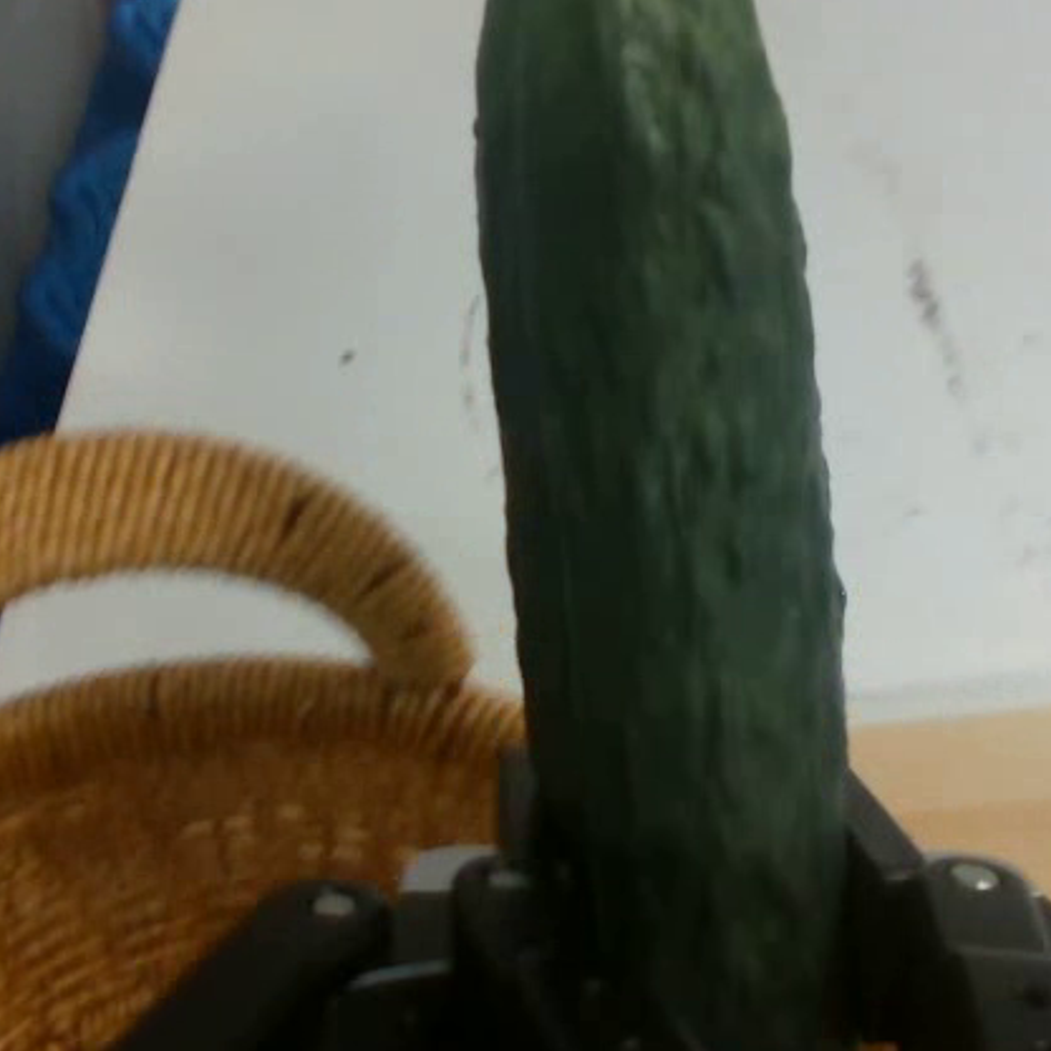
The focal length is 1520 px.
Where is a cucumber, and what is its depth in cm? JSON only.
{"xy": [669, 482], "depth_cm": 12.9}
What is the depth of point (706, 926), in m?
0.134
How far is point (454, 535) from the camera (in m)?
0.379
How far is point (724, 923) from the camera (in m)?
0.134
